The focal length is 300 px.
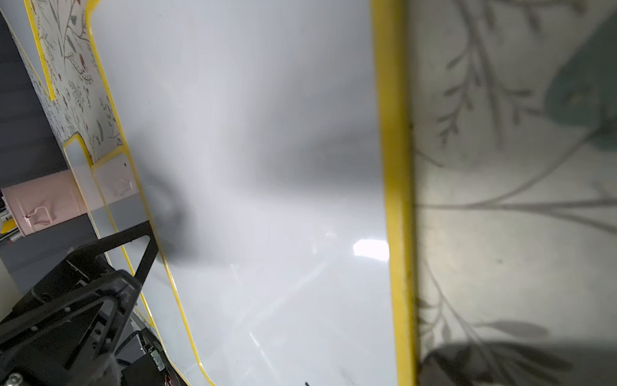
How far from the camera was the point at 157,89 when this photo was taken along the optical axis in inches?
6.14

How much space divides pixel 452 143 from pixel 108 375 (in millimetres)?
110

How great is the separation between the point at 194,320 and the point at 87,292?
0.13 meters

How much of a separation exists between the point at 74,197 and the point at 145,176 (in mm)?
436

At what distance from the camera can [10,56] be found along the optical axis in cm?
55.9

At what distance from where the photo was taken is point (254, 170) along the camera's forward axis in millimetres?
121

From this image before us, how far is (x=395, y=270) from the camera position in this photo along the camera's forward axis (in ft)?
0.30

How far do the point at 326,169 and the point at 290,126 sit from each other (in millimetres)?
18

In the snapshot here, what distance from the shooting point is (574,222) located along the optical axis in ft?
0.21

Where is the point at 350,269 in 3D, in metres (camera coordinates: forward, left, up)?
(0.106, -0.014, -0.024)

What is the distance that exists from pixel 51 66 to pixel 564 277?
0.52 m

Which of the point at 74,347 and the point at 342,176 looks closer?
the point at 342,176

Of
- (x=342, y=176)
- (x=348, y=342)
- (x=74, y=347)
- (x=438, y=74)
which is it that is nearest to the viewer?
(x=438, y=74)

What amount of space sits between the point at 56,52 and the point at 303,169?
1.258ft

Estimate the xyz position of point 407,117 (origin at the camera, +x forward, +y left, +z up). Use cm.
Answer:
(7.7, -2.3, 1.7)

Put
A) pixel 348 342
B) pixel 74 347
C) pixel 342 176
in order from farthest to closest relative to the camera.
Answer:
1. pixel 74 347
2. pixel 348 342
3. pixel 342 176

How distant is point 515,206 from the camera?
69 millimetres

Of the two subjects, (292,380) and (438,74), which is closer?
(438,74)

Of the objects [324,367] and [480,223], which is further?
[324,367]

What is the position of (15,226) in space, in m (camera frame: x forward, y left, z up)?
(0.477, 0.523, -0.055)

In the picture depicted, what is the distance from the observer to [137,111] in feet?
0.63

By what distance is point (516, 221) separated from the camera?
0.07 m

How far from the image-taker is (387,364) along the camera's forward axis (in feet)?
0.36
